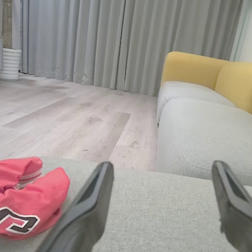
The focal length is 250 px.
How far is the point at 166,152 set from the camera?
2.772 ft

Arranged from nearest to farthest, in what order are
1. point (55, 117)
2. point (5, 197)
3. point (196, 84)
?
point (5, 197)
point (55, 117)
point (196, 84)

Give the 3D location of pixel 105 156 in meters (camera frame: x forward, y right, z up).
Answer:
(1.440, -0.115, -0.179)

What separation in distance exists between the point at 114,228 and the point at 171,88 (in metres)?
2.01

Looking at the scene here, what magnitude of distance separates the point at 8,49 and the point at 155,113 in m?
1.95

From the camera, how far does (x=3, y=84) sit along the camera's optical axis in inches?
118.41

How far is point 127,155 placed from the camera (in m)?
1.51

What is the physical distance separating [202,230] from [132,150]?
1289mm

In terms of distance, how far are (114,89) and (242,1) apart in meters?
2.19

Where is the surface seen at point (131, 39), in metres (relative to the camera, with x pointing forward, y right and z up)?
(3.700, 0.095, 1.229)

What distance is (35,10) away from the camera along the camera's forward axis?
3764 millimetres

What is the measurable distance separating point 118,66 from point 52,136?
2378 millimetres

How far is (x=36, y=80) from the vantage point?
355.1cm

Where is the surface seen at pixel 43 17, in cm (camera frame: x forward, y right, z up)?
(377.3, -112.3, 150.4)

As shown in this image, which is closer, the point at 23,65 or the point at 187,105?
the point at 187,105

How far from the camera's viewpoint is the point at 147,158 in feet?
4.91

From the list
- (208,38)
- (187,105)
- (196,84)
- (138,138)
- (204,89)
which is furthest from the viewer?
(208,38)

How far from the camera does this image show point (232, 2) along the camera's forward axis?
340.4 cm

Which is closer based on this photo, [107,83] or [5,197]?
[5,197]

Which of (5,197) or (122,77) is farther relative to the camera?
(122,77)

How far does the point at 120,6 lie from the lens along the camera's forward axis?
3615 millimetres

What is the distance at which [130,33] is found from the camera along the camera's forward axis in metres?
3.68

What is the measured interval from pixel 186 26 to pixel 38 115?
2.54 metres
